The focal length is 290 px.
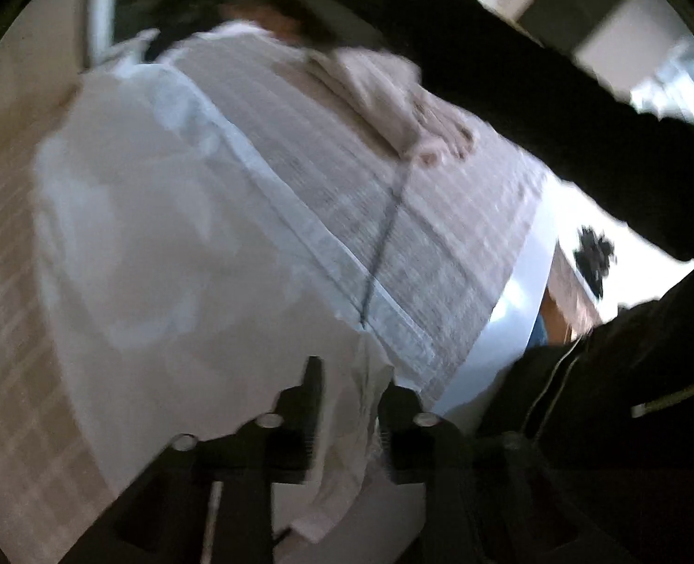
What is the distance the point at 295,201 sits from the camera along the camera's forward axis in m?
0.274

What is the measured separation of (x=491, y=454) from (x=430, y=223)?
0.306 m

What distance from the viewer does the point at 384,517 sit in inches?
6.60

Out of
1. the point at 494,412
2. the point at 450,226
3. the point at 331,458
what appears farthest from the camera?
the point at 450,226

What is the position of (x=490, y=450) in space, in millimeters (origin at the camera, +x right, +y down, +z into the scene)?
(41, 48, 64)

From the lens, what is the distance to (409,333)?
0.841 feet

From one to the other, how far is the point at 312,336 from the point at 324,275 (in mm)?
58

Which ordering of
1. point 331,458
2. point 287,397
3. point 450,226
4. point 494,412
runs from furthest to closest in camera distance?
point 450,226 → point 494,412 → point 331,458 → point 287,397

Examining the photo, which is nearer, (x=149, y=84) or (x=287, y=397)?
(x=287, y=397)

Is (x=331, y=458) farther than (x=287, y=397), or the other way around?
(x=331, y=458)

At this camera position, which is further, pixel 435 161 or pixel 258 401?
pixel 435 161

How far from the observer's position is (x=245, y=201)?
0.252 m

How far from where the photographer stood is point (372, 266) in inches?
10.78

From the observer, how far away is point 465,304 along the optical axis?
0.299 metres

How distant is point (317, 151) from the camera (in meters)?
0.323

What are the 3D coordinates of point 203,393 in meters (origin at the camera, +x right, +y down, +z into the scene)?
(-0.099, 0.076, 0.168)

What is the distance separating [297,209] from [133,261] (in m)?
0.162

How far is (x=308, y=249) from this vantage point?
0.258 metres

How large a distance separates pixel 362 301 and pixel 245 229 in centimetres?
12.2

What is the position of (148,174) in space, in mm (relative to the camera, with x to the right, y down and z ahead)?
(-201, -109, 224)

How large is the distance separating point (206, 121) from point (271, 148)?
0.321ft

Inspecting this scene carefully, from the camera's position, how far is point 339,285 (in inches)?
9.95

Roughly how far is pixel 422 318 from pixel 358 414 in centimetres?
11.5
